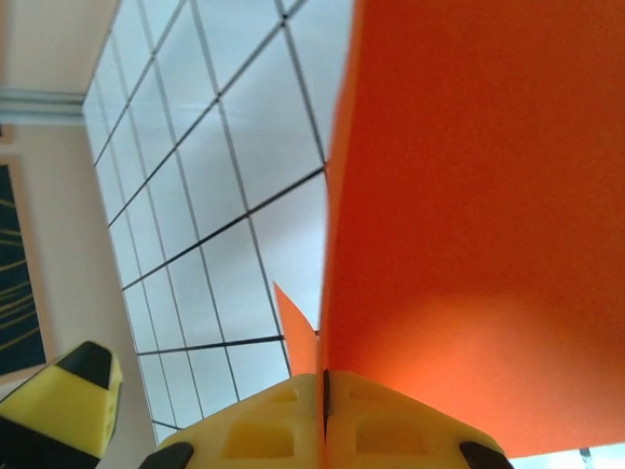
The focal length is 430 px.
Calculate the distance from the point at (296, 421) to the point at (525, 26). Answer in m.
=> 0.168 m
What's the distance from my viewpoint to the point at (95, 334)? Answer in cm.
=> 64.6 cm
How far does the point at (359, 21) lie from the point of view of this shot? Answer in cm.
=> 22.5 cm
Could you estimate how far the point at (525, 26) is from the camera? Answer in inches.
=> 6.4 in
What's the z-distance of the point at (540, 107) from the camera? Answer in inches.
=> 6.4 in
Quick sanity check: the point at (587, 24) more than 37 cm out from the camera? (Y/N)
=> N
